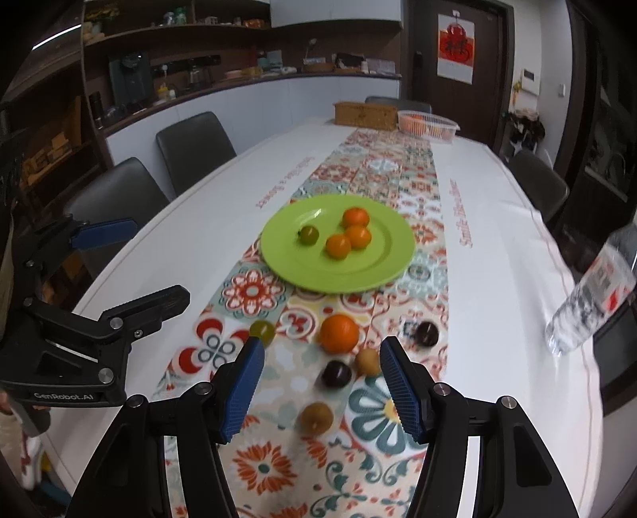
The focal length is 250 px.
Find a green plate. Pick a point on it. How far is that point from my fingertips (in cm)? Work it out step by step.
Where the fingertips would meet: pixel (324, 342), depth ≈ 12.9 cm
Green plate: pixel (306, 267), depth ≈ 31.4 cm
Ahead = object depth − fingertip depth = 31.4 − 12.9 = 18.5 cm
Right of the fingertips ≈ -2.2 cm
Down from the fingertips ≈ -4.6 cm
Straight-line distance = √(ahead² + right² + down²) = √(18.5² + (-2.2)² + (-4.6)²) = 19.2 cm
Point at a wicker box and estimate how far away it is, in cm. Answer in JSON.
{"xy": [350, 114], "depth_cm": 85.7}
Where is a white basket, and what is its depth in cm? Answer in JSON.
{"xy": [428, 126], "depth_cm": 74.6}
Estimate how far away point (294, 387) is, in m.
0.22
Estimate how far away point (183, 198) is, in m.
0.51
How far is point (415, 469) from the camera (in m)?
0.15
